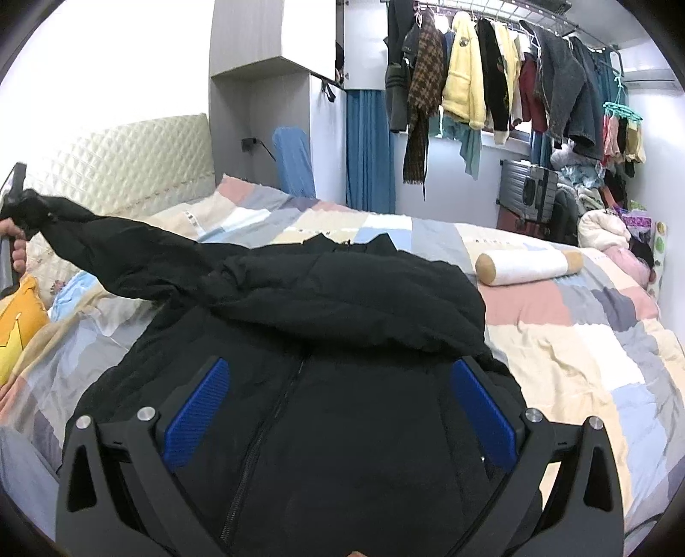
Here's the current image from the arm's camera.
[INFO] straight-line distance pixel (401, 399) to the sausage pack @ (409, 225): not in the image
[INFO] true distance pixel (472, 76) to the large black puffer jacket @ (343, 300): 1.28 m
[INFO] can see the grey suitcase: yes
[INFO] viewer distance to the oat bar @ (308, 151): not visible
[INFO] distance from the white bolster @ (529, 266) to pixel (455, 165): 1.82 m
